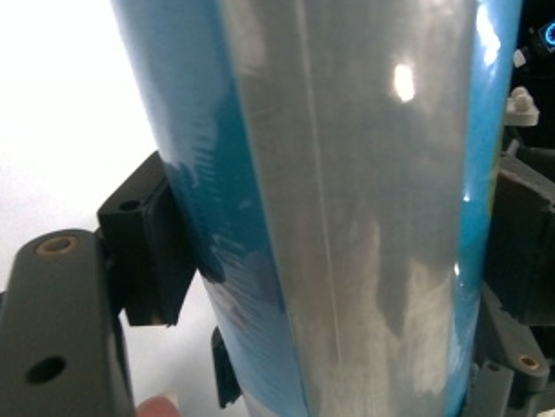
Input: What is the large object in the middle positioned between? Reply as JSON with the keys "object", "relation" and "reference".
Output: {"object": "large blue and silver object", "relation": "between", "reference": "black gripper jaws"}
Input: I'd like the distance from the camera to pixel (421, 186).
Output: 0.062 m
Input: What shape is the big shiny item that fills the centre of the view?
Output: It is shaped like a cylinder.
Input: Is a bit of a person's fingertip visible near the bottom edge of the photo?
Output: Yes, a bit of a fingertip shows near the bottom edge.
